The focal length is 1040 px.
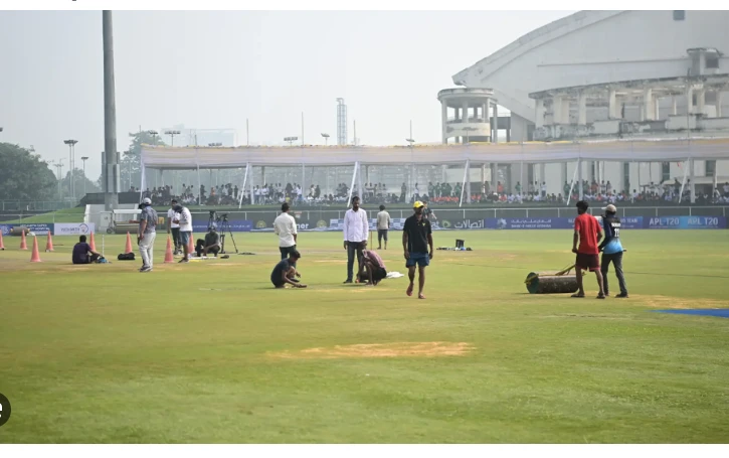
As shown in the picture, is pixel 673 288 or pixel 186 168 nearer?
pixel 673 288

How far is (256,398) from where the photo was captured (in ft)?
34.4

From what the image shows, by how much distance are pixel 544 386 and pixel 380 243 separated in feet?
102

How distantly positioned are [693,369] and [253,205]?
6290cm

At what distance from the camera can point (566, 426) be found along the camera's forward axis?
9445 mm

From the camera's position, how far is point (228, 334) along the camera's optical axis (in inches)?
612

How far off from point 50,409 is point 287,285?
48.0 ft

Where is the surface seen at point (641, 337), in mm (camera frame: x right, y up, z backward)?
(4037, -1585, -15219)

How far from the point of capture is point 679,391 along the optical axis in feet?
36.6

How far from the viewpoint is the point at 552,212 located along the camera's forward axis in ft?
228

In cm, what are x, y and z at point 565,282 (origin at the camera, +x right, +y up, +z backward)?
(431, -114, -2234)

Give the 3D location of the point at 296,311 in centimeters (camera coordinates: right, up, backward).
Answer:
(-123, -148, -1872)

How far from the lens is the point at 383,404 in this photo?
10.3 m

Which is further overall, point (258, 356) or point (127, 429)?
point (258, 356)

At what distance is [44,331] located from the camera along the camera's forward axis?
15.8 metres

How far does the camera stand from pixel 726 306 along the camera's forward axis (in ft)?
64.6

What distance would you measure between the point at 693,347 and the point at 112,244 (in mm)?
37612

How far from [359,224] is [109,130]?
28767 millimetres

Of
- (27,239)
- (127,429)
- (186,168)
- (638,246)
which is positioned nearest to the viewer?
(127,429)

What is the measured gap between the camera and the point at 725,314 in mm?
18344

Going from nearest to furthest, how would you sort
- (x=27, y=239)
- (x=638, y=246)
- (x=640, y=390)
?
1. (x=640, y=390)
2. (x=638, y=246)
3. (x=27, y=239)

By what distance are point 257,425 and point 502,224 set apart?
2399 inches

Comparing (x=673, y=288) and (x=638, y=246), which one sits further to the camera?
(x=638, y=246)
